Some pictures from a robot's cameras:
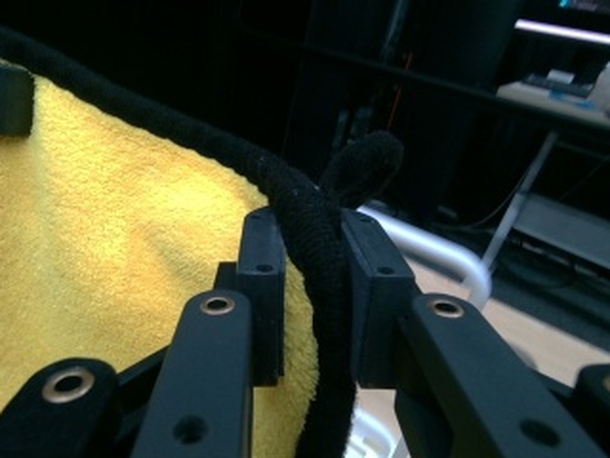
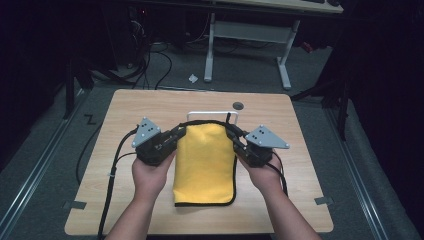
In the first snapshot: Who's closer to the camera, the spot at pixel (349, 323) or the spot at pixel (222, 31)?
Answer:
spot at pixel (349, 323)
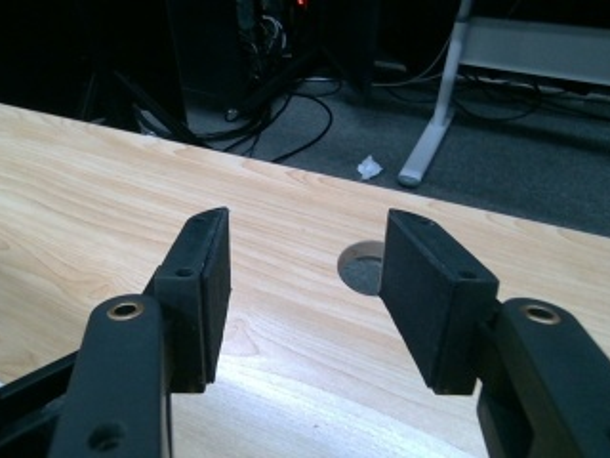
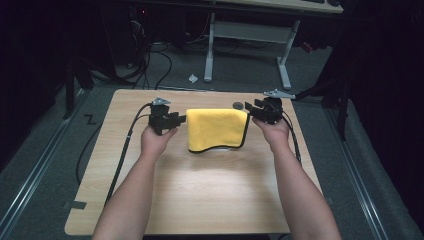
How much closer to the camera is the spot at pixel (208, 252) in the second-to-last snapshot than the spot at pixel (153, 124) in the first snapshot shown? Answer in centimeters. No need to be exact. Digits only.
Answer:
5
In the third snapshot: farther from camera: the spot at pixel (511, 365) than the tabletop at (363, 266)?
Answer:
no
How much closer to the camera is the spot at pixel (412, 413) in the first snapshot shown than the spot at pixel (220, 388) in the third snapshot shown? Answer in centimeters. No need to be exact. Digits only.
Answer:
16
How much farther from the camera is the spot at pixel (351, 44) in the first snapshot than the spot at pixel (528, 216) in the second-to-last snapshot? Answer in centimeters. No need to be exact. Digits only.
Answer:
25
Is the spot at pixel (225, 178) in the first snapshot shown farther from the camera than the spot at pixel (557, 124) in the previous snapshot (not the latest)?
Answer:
no
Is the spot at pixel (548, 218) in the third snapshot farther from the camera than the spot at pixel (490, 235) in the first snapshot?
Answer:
no
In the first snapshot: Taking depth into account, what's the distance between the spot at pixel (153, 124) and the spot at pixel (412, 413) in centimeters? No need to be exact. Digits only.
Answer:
11
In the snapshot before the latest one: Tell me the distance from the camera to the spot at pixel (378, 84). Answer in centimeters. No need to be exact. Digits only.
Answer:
179
